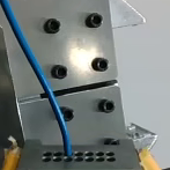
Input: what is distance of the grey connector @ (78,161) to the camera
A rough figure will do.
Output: I'd say 12 centimetres.
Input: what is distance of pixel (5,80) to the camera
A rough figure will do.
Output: I'd say 22 centimetres.
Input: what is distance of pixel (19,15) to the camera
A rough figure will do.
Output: I'd say 23 centimetres.
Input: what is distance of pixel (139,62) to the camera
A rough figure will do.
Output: I'd say 29 centimetres.
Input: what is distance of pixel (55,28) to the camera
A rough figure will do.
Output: I'd say 23 centimetres.
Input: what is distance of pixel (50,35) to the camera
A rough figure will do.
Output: I'd say 23 centimetres.
